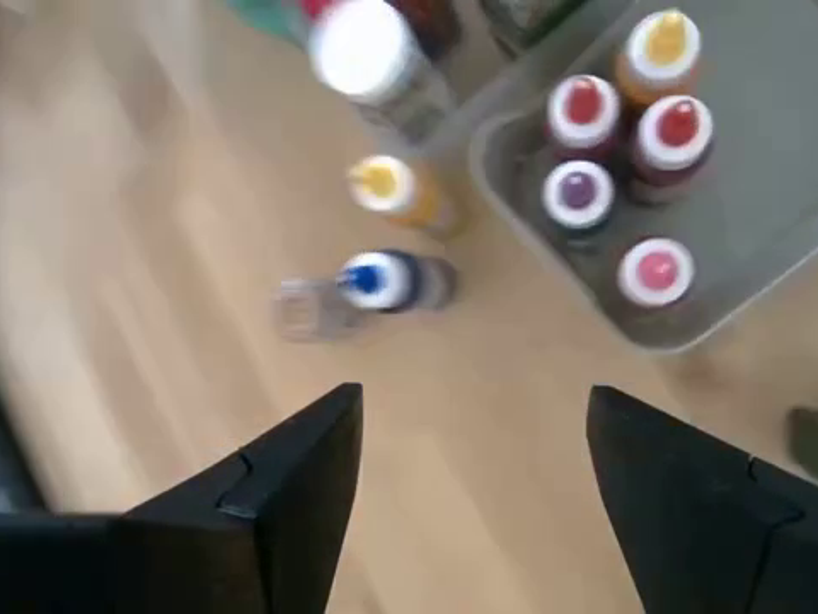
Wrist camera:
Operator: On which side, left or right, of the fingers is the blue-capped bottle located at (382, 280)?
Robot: left
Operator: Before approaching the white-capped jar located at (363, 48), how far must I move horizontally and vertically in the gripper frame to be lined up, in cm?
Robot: 4 centimetres left and 8 centimetres up
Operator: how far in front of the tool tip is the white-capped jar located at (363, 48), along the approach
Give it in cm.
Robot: approximately 18 centimetres
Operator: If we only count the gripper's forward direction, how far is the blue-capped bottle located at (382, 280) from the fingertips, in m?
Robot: approximately 0.15 metres
